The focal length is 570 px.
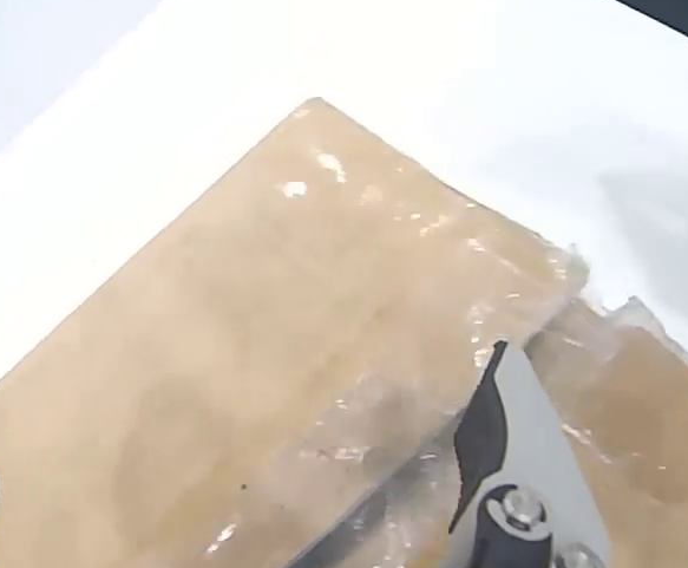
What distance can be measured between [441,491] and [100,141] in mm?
387

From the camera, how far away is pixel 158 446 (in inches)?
6.84

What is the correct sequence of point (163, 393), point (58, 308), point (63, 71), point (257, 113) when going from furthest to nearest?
point (63, 71)
point (257, 113)
point (58, 308)
point (163, 393)

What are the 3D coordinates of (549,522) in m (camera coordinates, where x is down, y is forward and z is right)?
(0.036, 0.089, 0.030)

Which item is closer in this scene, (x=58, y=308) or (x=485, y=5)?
(x=58, y=308)

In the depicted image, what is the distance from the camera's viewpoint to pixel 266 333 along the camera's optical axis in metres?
0.185

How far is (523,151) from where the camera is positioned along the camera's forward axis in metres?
0.396

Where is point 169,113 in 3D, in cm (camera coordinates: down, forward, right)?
(-13.4, 43.1, -13.5)

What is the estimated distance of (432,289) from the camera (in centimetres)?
18.2

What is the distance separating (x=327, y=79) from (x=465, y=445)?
0.361 meters

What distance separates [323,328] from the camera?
0.182 meters

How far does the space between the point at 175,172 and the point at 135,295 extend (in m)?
0.235

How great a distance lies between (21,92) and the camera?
126.0cm

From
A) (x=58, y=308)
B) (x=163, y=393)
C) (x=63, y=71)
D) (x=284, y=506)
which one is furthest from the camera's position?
(x=63, y=71)

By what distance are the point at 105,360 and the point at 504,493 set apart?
0.145m

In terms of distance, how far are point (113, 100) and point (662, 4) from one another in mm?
975

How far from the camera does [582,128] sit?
0.399 metres

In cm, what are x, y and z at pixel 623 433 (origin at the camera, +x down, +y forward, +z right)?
(3.9, 16.2, 7.2)

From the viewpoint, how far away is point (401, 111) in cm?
41.4

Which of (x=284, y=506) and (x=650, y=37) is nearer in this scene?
(x=284, y=506)

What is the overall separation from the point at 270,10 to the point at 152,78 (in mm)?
109

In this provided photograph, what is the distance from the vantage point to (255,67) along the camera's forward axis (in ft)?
1.441
